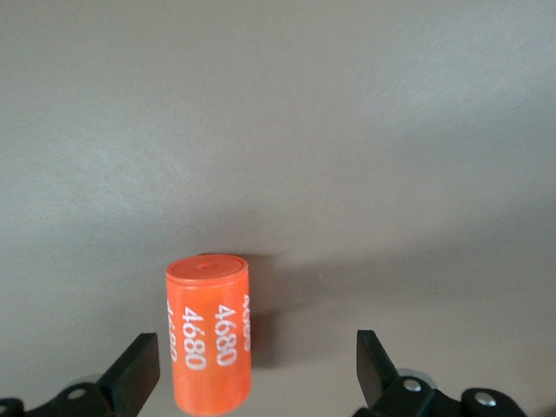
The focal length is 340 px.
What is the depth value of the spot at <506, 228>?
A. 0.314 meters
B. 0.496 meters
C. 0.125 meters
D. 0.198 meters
D
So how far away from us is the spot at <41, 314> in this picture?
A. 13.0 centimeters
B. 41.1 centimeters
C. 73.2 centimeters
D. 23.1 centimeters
D
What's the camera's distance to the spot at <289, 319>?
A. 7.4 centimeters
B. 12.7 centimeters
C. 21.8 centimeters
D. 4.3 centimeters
C
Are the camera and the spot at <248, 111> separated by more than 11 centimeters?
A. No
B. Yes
B
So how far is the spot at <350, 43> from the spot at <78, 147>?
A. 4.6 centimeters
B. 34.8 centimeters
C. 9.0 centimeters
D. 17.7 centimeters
D
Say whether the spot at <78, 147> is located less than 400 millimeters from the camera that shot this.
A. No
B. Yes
B
